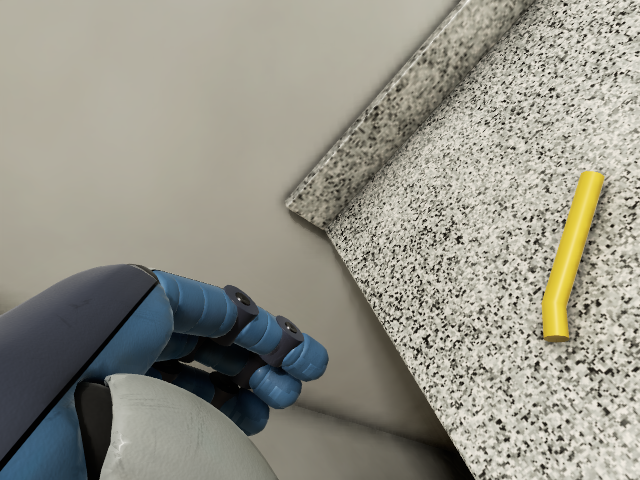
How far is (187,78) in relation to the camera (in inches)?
16.97

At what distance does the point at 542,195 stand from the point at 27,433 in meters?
0.398

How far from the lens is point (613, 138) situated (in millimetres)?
374

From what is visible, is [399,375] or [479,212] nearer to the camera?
[479,212]

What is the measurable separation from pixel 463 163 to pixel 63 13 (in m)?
0.349

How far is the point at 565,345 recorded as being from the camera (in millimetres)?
336

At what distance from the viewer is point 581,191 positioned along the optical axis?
35.7 centimetres

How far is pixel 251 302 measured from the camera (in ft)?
0.510

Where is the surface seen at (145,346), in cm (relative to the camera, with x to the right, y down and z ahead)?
(-3.3, 2.0, 9.6)

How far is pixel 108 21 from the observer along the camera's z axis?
38.7 cm

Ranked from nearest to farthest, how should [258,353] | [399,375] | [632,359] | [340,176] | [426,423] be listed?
[258,353] < [632,359] < [340,176] < [399,375] < [426,423]

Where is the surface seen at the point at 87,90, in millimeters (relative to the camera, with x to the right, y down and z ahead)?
(-189, -122, 410)

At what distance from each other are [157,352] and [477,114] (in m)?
0.443

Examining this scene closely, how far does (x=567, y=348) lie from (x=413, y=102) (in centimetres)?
28.0

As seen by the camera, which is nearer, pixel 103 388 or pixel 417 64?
pixel 103 388

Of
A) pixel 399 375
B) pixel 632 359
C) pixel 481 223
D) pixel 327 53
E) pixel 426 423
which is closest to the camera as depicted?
pixel 632 359

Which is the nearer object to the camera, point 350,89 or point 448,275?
point 448,275

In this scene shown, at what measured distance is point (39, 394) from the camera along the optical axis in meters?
0.066

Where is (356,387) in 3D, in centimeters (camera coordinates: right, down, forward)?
(5.7, 23.0, 78.8)

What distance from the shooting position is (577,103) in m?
0.408

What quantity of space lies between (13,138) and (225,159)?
17.6 centimetres

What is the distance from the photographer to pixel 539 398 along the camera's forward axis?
0.333 m

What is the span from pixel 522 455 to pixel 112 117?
405 millimetres
